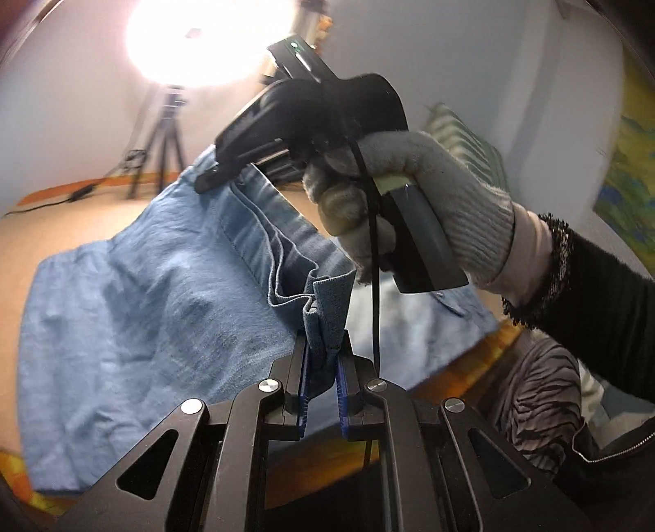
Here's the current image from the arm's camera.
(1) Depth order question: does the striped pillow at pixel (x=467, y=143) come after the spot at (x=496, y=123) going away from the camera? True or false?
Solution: False.
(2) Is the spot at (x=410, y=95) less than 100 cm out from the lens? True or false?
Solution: True.
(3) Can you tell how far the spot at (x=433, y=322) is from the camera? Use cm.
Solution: Roughly 30.8 cm.
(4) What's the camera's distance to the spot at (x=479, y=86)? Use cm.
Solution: Roughly 63.2 cm.
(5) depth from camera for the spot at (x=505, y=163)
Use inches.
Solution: Roughly 35.6 in.
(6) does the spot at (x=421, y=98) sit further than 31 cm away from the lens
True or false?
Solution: True.
